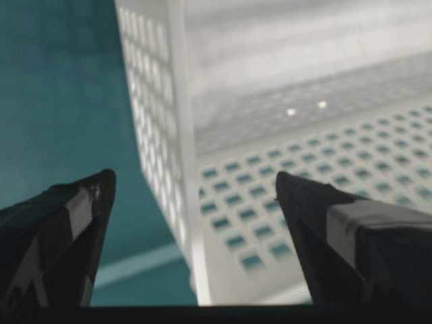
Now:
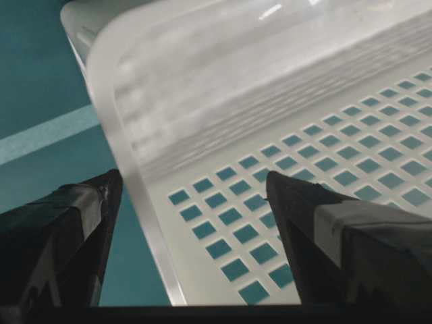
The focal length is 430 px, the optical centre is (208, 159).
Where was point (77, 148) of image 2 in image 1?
[142, 277]
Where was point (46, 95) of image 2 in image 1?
[131, 240]
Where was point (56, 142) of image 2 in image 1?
[129, 273]
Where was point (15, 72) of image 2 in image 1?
[115, 224]
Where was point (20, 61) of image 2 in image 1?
[120, 217]
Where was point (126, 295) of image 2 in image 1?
out of view
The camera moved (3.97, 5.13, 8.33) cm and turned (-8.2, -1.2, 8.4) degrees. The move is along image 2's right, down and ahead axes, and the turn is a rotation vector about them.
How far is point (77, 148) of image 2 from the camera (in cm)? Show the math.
Same point in image 1: (142, 277)
Lens distortion: small
With the camera's turn undone = (142, 277) rotated by (8.2, 1.2, -8.4) degrees = (166, 220)
Shift in x = 166 - 77 = 89 px
Pixels from centre = 166 - 208 = -42 px
Depth = (focal length * move right - pixels from centre * move ahead) / shift = (430 * 3.97 - (-42) * 8.33) / 89 = (1707.1 - (-349.86)) / 89 = 2056.96 / 89 = 23.1 cm
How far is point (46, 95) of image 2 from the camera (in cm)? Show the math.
Same point in image 1: (131, 240)
Lens distortion: small
With the camera's turn undone = (131, 240) rotated by (8.2, 1.2, -8.4) degrees = (149, 187)
Shift in x = 149 - 46 = 103 px
Pixels from centre = 149 - 208 = -59 px
Depth = (focal length * move right - pixels from centre * move ahead) / shift = (430 * 3.97 - (-59) * 8.33) / 103 = (1707.1 - (-491.47)) / 103 = 2198.57 / 103 = 21.3 cm
